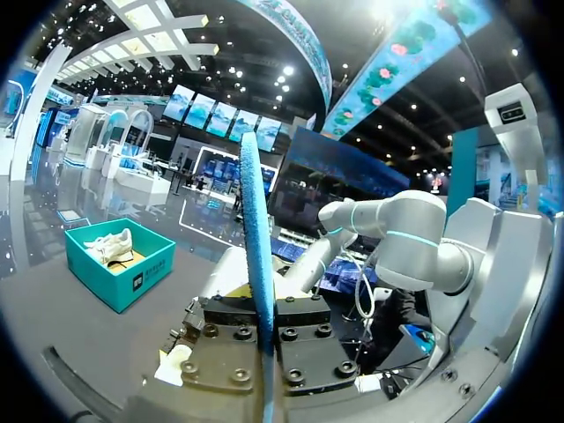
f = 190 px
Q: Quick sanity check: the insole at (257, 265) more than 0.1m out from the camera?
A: no
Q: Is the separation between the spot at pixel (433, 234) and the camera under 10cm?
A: no
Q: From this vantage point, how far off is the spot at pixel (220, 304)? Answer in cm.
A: 7.9cm
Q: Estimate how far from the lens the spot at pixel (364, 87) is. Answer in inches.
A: 129.5in
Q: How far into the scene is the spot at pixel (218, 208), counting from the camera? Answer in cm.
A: 606.4cm
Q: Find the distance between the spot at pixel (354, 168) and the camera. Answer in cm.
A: 226.9cm
